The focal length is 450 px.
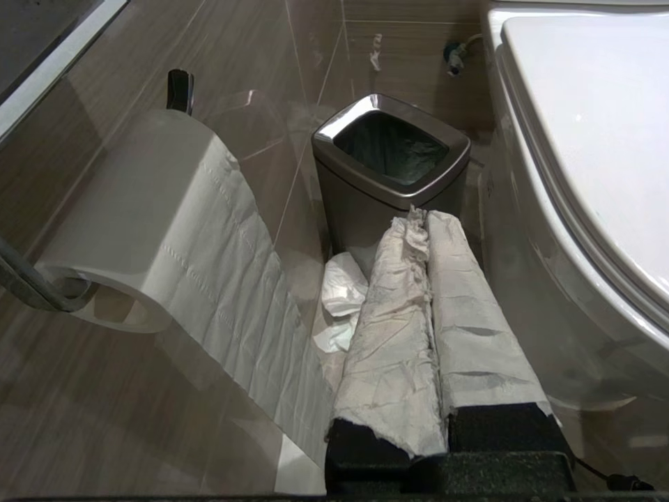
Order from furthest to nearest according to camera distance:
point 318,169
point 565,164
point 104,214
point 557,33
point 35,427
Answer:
point 318,169 → point 557,33 → point 565,164 → point 35,427 → point 104,214

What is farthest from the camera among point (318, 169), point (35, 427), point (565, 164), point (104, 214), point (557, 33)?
point (318, 169)

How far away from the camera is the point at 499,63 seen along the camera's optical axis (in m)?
0.582

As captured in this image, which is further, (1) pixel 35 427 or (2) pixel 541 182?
(2) pixel 541 182

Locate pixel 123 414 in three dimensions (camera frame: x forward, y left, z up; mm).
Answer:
(349, 157, -123)

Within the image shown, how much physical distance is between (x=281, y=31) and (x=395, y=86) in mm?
526

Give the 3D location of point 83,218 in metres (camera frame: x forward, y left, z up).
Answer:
(0.209, 0.110, 0.014)

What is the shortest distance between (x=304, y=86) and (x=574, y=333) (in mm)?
541

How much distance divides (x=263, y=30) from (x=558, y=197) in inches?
15.48

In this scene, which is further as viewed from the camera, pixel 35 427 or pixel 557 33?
pixel 557 33

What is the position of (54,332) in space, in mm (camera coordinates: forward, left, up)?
(281, 165, -49)

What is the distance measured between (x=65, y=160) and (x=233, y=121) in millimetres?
226

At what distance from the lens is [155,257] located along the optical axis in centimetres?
20.9

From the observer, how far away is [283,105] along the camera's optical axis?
637 millimetres

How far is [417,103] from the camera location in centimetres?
109.3

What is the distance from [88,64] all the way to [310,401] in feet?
1.100

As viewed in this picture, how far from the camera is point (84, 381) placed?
1.011 feet

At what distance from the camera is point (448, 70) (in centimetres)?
100.1

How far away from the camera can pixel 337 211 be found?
79.8cm

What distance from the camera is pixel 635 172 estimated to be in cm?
40.2

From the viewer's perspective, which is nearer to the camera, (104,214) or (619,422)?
(104,214)

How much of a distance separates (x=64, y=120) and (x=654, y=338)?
0.456 metres

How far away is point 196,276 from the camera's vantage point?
0.794 ft
